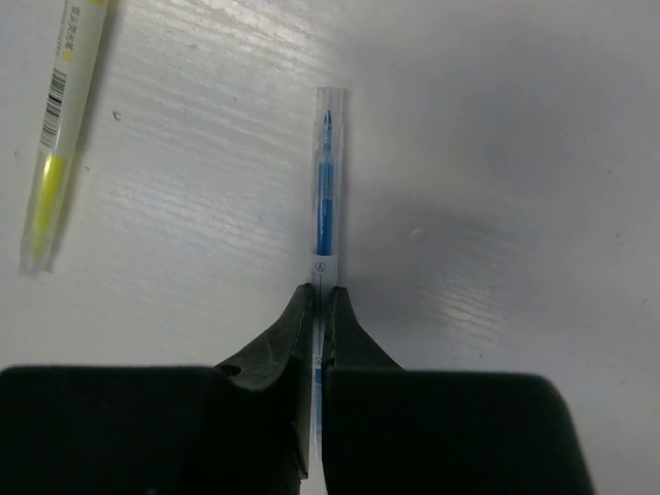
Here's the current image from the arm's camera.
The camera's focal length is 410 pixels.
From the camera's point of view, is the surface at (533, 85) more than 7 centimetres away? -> Yes
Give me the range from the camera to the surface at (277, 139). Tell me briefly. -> The distance between the lens and the surface at (277, 139) is 13.1 centimetres.
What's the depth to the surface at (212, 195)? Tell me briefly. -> The distance from the camera to the surface at (212, 195) is 14.0 centimetres.
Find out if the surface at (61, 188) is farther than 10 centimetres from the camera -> Yes
